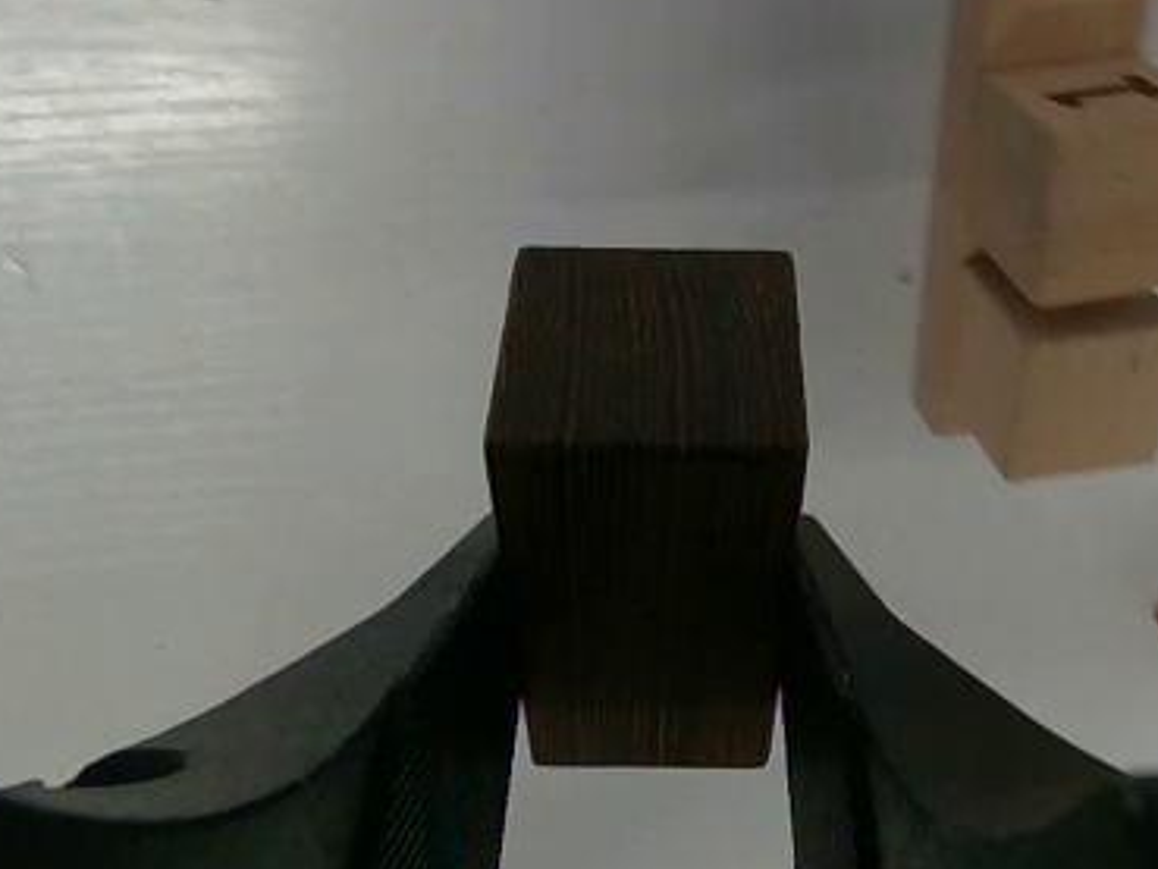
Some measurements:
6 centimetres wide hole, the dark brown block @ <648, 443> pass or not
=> yes
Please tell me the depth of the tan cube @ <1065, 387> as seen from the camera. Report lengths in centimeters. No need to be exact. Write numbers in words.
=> twenty-one centimetres
